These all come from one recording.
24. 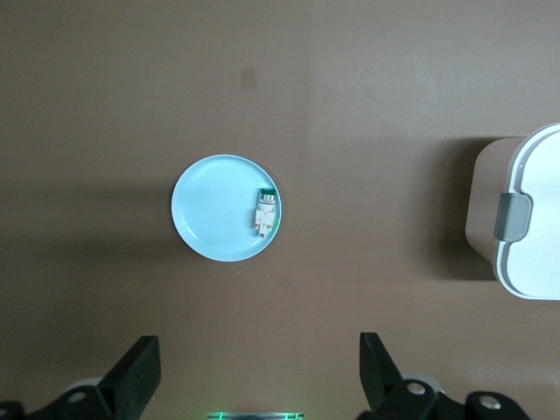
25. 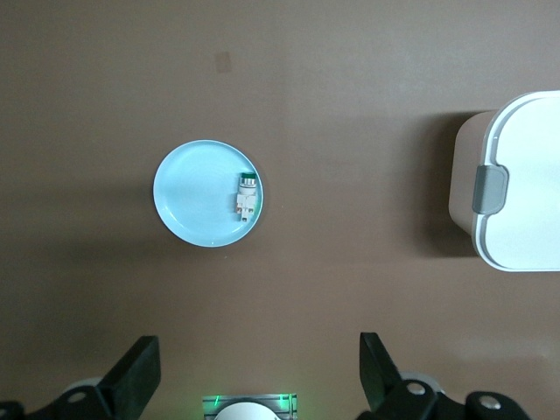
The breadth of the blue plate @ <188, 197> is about 18.6cm.
